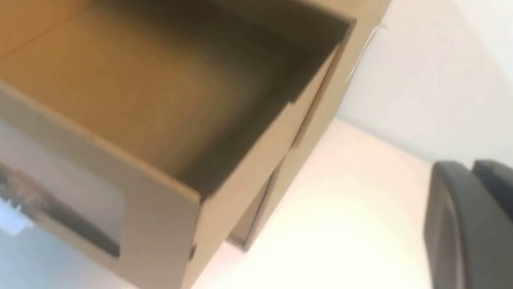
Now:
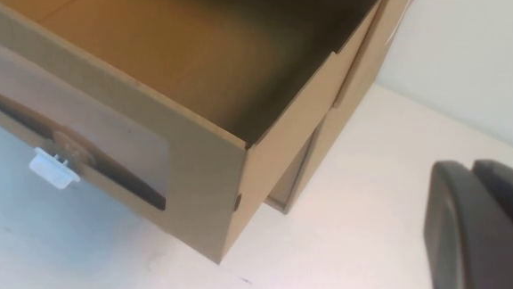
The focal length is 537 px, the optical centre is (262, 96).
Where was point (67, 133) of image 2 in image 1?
[21, 178]
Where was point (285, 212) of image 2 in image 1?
[245, 250]
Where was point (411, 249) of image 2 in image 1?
[368, 287]
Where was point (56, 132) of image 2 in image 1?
[9, 177]
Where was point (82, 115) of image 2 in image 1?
[37, 162]
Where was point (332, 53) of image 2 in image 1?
[288, 104]
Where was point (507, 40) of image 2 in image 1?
[460, 80]
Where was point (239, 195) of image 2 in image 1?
[193, 246]
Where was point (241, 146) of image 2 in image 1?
[196, 201]
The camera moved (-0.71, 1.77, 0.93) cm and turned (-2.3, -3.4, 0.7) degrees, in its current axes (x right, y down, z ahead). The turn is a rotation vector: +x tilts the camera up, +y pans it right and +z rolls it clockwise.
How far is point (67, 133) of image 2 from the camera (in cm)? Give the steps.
Same point in image 1: (21, 178)
Lens distortion: small
Corrected for the turn = (21, 178) rotated by (2.3, 3.4, -0.7) degrees = (60, 157)
Disparity in y = 157 - 133 = 24 px
Pixels from centre = 157 - 96 = 61 px
Depth = (focal length * move down - pixels from centre * move ahead) / disparity = (537 * 1.77 - 61 * 0.93) / 24 = (950.49 - 56.73) / 24 = 893.76 / 24 = 37.2 cm
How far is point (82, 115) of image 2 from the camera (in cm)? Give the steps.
Same point in image 1: (37, 162)
Lens distortion: small
Corrected for the turn = (37, 162) rotated by (2.3, 3.4, -0.7) degrees = (75, 141)
Disparity in y = 141 - 115 = 26 px
Pixels from centre = 141 - 96 = 45 px
Depth = (focal length * move down - pixels from centre * move ahead) / disparity = (537 * 1.77 - 45 * 0.93) / 26 = (950.49 - 41.85) / 26 = 908.64 / 26 = 34.9 cm
